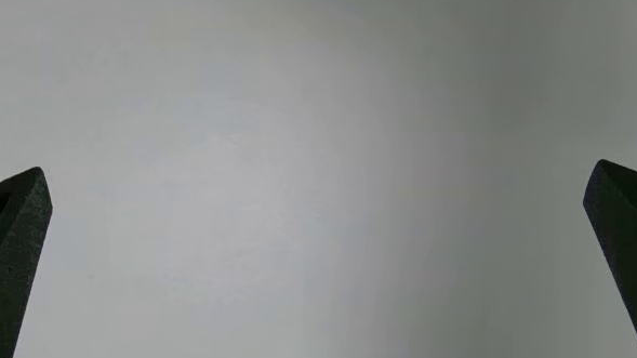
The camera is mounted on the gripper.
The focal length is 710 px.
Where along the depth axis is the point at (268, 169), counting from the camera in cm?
29.1 centimetres

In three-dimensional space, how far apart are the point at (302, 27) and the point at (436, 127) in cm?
6.6 centimetres

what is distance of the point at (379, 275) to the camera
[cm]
30.2 centimetres

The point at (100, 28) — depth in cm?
27.7 centimetres

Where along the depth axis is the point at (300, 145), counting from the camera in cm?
28.8 centimetres

